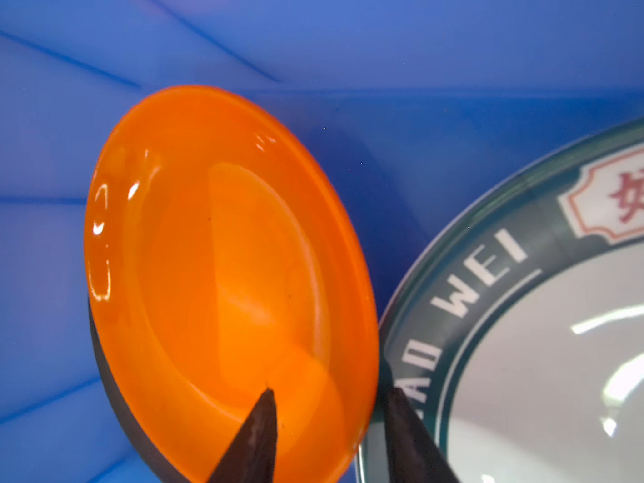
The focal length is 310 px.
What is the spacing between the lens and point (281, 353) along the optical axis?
12.2 centimetres

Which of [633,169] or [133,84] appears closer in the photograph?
[633,169]

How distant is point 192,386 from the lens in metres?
0.145

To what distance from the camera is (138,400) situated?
0.146m

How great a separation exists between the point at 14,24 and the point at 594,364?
0.217 meters

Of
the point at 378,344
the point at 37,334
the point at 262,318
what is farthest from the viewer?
the point at 37,334

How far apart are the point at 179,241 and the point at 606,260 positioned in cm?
14.9

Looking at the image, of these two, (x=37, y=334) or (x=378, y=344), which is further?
(x=37, y=334)

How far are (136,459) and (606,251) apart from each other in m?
0.257

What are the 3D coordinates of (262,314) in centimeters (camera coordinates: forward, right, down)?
(12.5, -2.4, 2.7)

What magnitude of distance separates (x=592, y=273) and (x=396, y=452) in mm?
66

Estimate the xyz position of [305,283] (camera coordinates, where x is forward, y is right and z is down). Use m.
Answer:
(0.111, -0.006, 0.014)

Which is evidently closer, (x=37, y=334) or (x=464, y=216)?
(x=464, y=216)

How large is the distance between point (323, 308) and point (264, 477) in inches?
1.84

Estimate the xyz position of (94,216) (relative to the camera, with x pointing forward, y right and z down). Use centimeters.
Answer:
(14.1, -10.3, -1.1)

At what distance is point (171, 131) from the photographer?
4.61 inches

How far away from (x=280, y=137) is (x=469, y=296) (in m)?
0.070

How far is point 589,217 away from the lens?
74 mm

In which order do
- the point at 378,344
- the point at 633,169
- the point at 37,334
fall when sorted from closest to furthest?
the point at 633,169 < the point at 378,344 < the point at 37,334

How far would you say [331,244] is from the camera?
92 millimetres

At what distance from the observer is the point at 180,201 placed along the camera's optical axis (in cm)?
13.3

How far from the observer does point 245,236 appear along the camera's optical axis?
0.123 meters

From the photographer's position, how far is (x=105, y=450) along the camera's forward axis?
18.7cm
